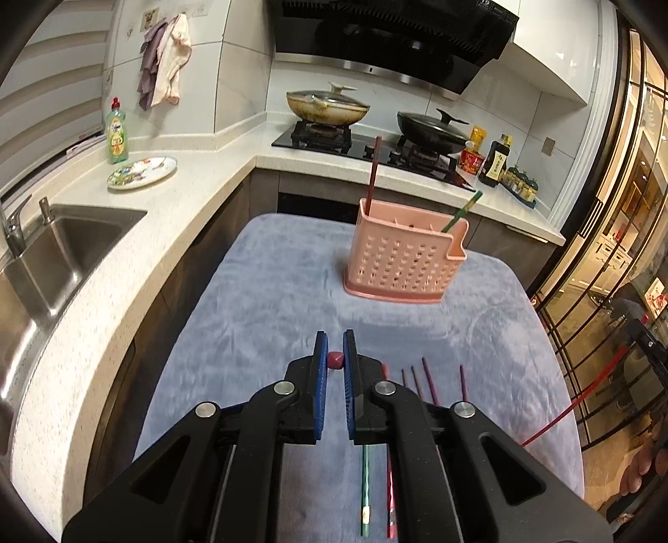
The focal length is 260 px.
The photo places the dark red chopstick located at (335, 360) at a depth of thirteen centimetres.
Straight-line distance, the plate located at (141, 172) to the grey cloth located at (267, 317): fifty-three centimetres.
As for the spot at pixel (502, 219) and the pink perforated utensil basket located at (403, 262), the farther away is the spot at pixel (502, 219).
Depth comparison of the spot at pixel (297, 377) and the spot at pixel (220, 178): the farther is the spot at pixel (220, 178).
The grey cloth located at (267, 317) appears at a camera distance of thirty-six centimetres.
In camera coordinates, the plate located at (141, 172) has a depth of forty-nine centimetres.
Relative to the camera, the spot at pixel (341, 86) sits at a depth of seventy-three centimetres.
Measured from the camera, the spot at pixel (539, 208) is ninety-eight centimetres away.
